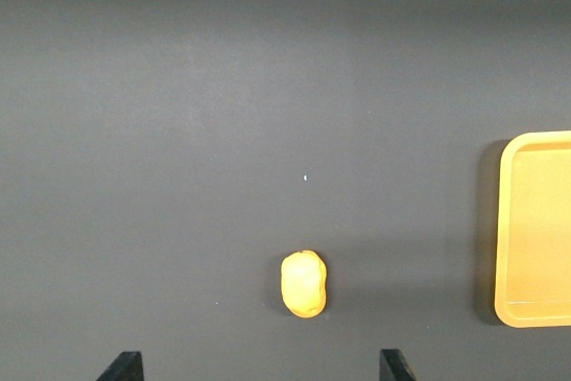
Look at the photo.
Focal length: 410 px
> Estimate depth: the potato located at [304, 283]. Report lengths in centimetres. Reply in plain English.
The potato located at [304, 283] lies at roughly 54.3 centimetres from the camera.
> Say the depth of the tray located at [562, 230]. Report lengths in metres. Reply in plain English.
The depth of the tray located at [562, 230] is 0.552 metres.
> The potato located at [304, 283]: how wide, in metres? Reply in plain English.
A gripper closing on the potato located at [304, 283] needs an opening of about 0.064 metres.
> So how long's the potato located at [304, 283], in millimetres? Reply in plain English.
Lengthwise, the potato located at [304, 283] comes in at around 96 millimetres.
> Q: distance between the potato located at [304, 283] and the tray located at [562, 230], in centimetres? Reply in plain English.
From the potato located at [304, 283] to the tray located at [562, 230] it is 36.3 centimetres.
